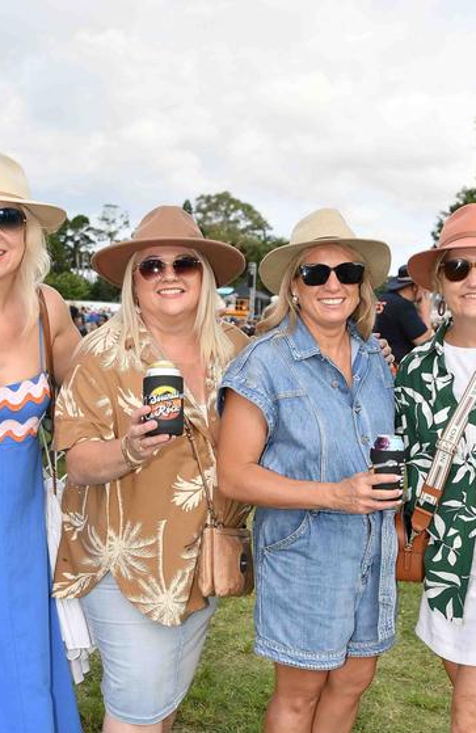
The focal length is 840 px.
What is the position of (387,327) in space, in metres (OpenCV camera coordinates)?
(1.10, -0.28, 6.34)

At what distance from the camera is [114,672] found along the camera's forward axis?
248cm

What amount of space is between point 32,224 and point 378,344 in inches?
44.5

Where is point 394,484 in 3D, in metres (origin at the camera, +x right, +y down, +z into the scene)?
(0.40, 0.30, 2.14)

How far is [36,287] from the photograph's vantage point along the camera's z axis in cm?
264

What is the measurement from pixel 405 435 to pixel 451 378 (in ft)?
0.80

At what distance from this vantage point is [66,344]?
2688 millimetres

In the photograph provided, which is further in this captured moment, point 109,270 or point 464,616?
point 109,270

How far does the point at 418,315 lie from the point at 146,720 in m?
4.51

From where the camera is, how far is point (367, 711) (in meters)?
3.91

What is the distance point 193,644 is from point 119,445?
0.79 m

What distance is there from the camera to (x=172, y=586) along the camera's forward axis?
2404mm

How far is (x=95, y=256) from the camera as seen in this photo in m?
2.82

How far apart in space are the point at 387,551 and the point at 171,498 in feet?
2.26

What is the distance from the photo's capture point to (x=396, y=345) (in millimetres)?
6439

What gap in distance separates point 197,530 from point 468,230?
1151mm

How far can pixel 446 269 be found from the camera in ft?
8.03

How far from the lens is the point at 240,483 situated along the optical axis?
232cm

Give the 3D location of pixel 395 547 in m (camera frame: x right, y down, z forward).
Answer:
(0.49, 0.56, 2.56)
